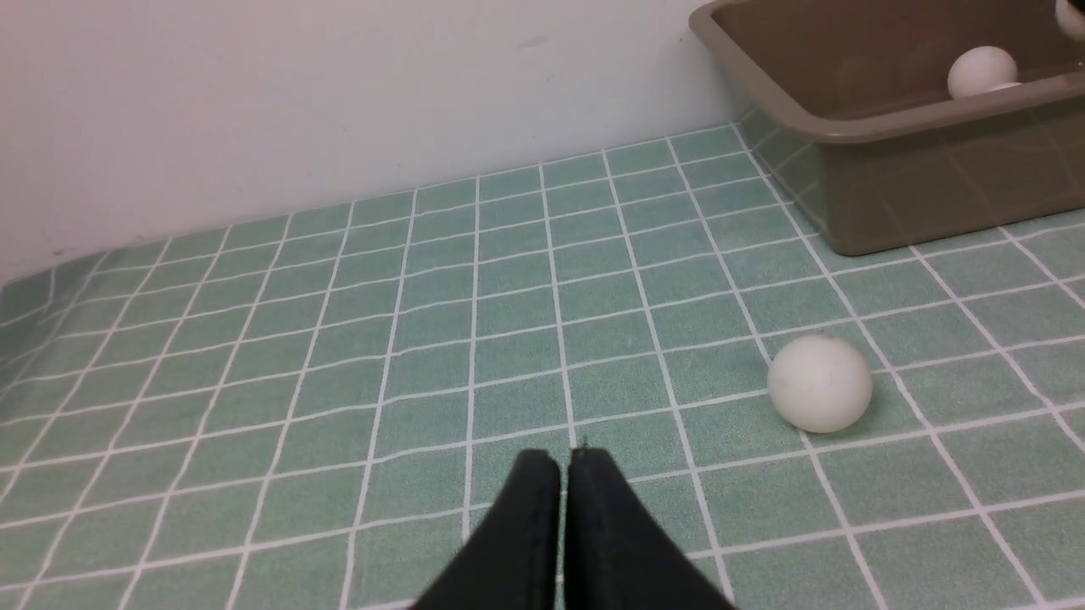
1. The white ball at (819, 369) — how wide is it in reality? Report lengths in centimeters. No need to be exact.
4 cm
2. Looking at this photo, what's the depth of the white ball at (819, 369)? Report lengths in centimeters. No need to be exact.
30 cm
